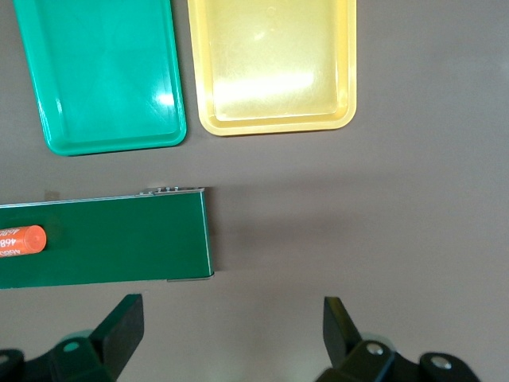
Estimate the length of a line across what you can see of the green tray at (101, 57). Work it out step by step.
Actual size ~ 25.1 cm
Edge pixels: (31, 81), (177, 62)
Size in the image = sqrt((177 - 31)**2 + (81 - 62)**2) = 147 px
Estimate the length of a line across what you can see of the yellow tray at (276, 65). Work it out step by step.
Actual size ~ 26.6 cm
Edge pixels: (195, 67), (355, 67)
Size in the image = 355 - 195 = 160 px
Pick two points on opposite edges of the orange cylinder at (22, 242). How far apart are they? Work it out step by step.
Actual size ~ 4.6 cm
Edge pixels: (21, 226), (24, 254)
Size in the image = sqrt((24 - 21)**2 + (254 - 226)**2) = 28 px
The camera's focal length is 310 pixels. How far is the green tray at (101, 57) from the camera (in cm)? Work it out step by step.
Distance from the camera = focal length * actual size / size in the image = 310 * 25.1 / 147 = 52.9 cm
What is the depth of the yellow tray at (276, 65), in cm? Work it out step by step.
Distance from the camera = focal length * actual size / size in the image = 310 * 26.6 / 160 = 51.5 cm
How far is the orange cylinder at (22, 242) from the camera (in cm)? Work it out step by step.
Distance from the camera = focal length * actual size / size in the image = 310 * 4.6 / 28 = 50.9 cm
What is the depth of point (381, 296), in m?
0.608
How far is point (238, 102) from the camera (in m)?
0.542
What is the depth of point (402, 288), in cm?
60.4
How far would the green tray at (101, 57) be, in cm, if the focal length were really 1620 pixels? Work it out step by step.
Distance from the camera = focal length * actual size / size in the image = 1620 * 25.1 / 147 = 276.6 cm
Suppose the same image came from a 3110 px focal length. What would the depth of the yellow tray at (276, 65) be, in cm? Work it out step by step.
Distance from the camera = focal length * actual size / size in the image = 3110 * 26.6 / 160 = 517.0 cm
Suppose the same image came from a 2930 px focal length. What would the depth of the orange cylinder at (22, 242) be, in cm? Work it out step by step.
Distance from the camera = focal length * actual size / size in the image = 2930 * 4.6 / 28 = 481.4 cm
